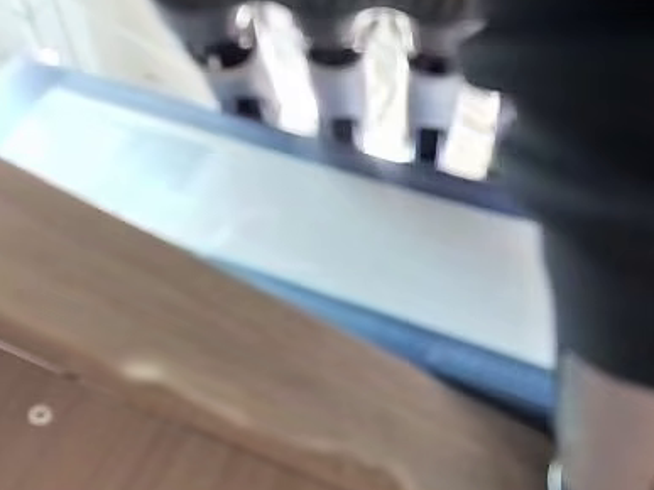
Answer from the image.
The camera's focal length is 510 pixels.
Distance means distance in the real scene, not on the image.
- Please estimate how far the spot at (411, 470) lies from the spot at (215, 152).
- Around 7.5 cm
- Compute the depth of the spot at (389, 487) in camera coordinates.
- Around 6.4 cm
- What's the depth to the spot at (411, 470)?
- Around 6.5 cm
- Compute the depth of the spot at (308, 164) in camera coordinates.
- Around 10.7 cm
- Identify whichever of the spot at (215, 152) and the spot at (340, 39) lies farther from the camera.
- The spot at (215, 152)
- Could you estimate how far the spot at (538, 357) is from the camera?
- Around 8.1 cm
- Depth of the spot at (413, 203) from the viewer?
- Around 10.1 cm
